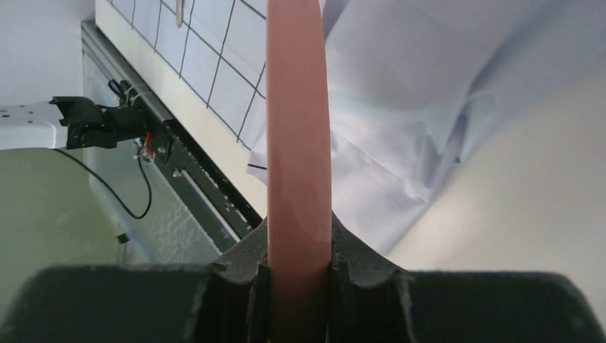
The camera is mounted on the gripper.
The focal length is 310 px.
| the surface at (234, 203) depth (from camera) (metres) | 0.51 |
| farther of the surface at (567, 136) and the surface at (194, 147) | surface at (194, 147) |
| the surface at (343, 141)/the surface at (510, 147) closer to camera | surface at (510, 147) |
